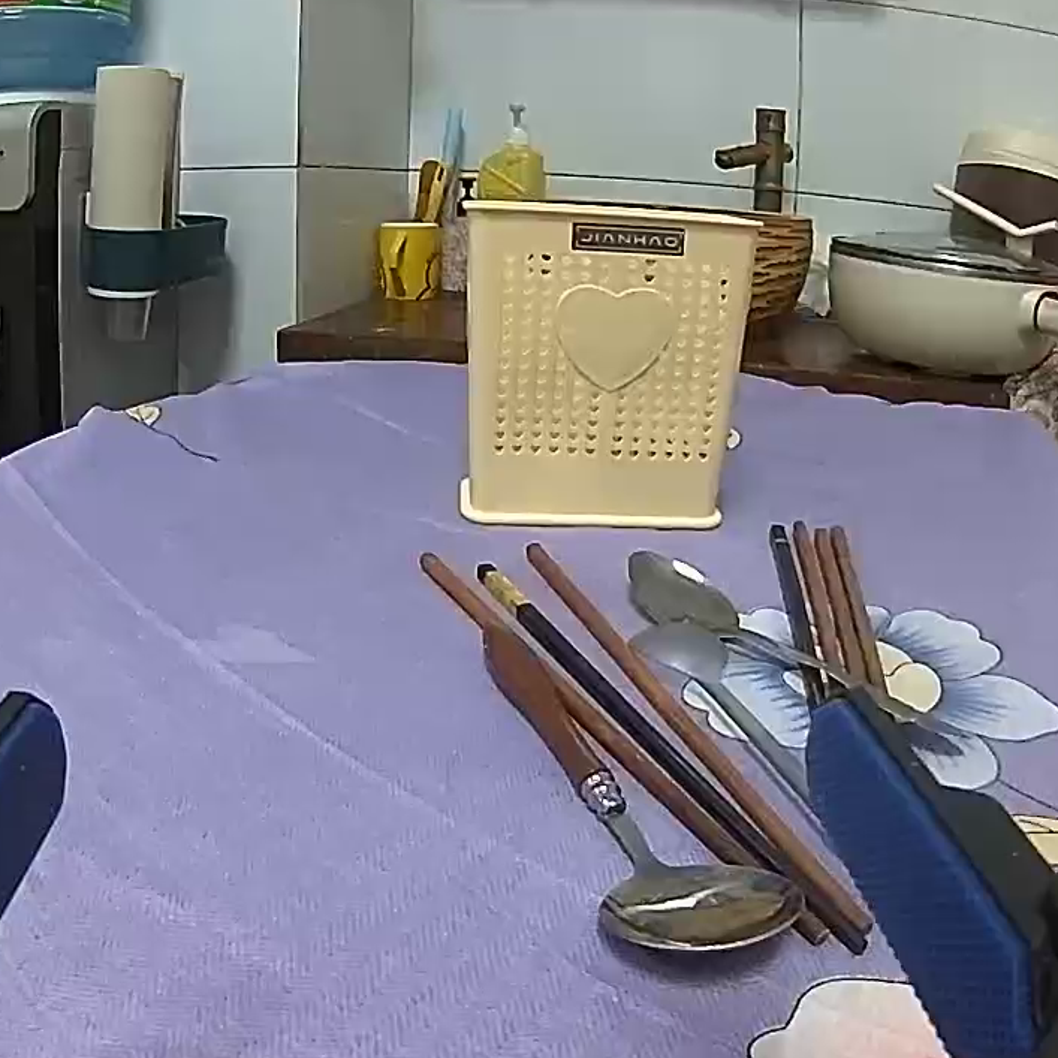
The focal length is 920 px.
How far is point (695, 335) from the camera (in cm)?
42.5
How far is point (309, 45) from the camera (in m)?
1.012
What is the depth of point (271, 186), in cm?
104.2
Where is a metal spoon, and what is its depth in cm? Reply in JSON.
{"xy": [677, 648], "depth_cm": 31.5}
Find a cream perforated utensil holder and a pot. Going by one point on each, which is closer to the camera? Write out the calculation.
Cream perforated utensil holder: at (602, 317), depth ≈ 42.2 cm
Pot: at (943, 303), depth ≈ 80.5 cm
Comparison: 42.2 < 80.5
Closer to the camera: cream perforated utensil holder
